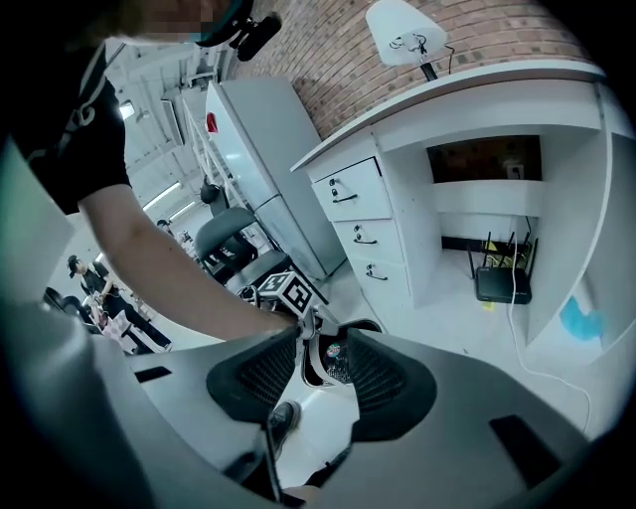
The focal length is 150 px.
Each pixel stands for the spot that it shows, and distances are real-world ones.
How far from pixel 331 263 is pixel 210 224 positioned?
35.10 inches

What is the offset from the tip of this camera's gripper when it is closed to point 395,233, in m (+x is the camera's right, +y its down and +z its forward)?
(0.247, -0.123, 0.346)

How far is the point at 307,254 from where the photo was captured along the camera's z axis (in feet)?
3.329

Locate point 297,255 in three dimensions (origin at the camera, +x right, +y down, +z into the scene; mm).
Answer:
(-179, 11, 1143)

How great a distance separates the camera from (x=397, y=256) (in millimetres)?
504

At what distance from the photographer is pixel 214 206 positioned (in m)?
1.192

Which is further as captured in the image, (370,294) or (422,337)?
(370,294)

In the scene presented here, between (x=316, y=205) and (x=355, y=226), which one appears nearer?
(x=355, y=226)

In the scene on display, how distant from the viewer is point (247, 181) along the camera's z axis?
904 mm

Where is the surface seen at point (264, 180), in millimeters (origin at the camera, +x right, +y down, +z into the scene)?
(-312, -414, 756)

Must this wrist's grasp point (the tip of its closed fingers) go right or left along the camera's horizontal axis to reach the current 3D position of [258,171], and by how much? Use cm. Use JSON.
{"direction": "left", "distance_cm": 33.6}

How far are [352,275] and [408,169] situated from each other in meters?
0.751

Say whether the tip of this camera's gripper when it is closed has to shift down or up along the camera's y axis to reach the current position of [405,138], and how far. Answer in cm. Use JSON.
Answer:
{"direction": "up", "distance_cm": 32.0}

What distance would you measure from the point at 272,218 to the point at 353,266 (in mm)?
639

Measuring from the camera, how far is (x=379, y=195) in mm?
405

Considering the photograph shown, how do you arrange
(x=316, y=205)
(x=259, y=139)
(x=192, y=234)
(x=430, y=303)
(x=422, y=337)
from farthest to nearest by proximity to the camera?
(x=192, y=234) > (x=316, y=205) > (x=259, y=139) > (x=430, y=303) > (x=422, y=337)

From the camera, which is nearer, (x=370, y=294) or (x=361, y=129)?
(x=361, y=129)

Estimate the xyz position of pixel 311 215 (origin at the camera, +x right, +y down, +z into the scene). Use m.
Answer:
(-0.061, -0.260, 0.966)

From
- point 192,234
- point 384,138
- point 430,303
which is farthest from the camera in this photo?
point 192,234

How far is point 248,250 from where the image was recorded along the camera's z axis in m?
1.231

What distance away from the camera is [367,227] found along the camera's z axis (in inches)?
20.72

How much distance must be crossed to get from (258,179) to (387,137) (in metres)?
0.735

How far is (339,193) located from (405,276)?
40.2cm

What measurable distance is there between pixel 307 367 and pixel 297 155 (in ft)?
3.533

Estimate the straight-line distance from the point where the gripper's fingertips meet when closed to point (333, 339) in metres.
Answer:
0.446

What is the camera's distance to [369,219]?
1.622 feet

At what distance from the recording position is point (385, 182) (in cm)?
37.1
